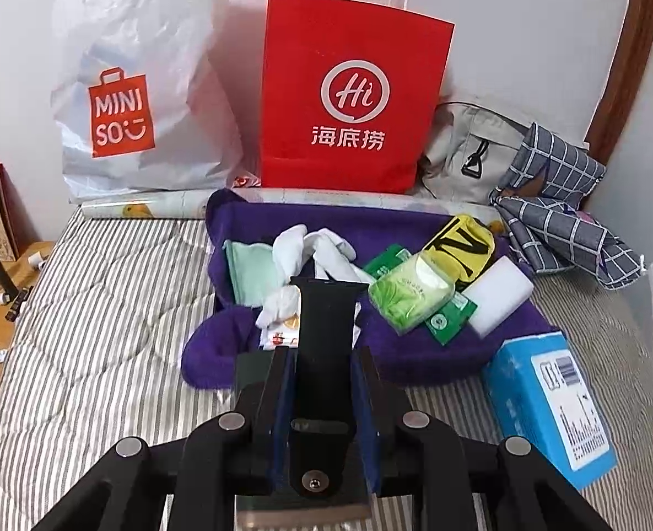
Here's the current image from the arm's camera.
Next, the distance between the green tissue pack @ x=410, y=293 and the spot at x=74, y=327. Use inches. 13.6 inches
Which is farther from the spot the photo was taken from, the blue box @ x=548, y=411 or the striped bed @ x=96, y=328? The striped bed
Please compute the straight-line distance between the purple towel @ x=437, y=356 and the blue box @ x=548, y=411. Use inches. 4.4 inches
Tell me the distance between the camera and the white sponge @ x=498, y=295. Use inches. 12.5 inches
